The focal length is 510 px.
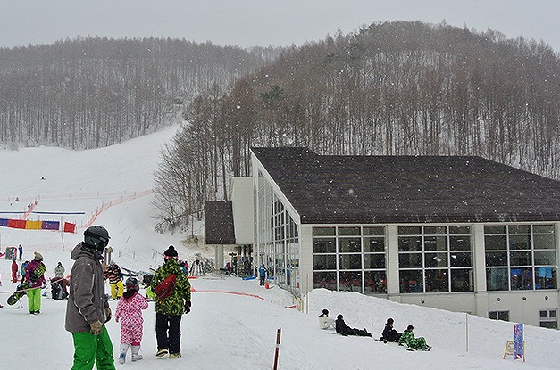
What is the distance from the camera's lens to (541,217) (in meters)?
24.6

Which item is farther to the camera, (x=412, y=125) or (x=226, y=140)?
(x=412, y=125)

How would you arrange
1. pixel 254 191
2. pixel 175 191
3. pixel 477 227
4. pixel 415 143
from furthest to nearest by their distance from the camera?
pixel 415 143 > pixel 175 191 > pixel 254 191 > pixel 477 227

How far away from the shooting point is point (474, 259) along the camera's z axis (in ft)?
80.5

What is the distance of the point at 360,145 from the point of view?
69.9 m

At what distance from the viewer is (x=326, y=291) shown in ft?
66.8

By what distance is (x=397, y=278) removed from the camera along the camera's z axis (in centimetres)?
2366

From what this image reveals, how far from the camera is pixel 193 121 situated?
198ft

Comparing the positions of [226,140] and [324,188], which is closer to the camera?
[324,188]

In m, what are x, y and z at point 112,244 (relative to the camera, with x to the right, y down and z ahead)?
(-14.36, 5.13, 42.78)

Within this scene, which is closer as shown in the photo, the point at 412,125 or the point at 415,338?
the point at 415,338

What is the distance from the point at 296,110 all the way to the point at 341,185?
34733 millimetres

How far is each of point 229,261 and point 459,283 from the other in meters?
25.6

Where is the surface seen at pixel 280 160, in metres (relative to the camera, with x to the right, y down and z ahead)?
(-0.02, -1.51, 32.13)

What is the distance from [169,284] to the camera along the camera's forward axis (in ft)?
25.9

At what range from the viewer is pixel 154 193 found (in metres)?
63.3

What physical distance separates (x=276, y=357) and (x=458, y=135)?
70382 millimetres

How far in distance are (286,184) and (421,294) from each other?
8.47m

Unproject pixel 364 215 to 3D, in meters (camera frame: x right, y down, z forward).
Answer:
(3.74, 1.35, 22.79)

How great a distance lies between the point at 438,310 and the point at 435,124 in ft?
196

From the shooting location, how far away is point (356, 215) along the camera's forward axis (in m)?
22.7

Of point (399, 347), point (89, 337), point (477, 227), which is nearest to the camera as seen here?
point (89, 337)

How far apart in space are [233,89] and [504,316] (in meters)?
49.2
